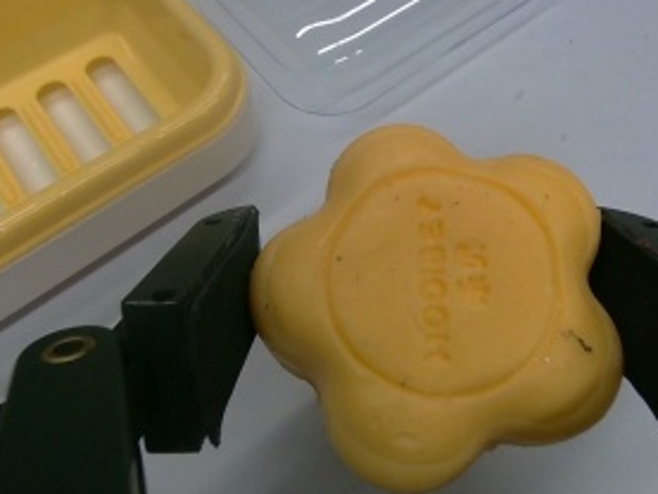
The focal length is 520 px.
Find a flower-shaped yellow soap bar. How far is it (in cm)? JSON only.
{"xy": [431, 312], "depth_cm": 7.4}
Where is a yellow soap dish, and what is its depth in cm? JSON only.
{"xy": [60, 122], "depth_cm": 16.7}
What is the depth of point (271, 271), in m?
0.080
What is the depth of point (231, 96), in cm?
14.0
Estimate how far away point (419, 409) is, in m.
0.069
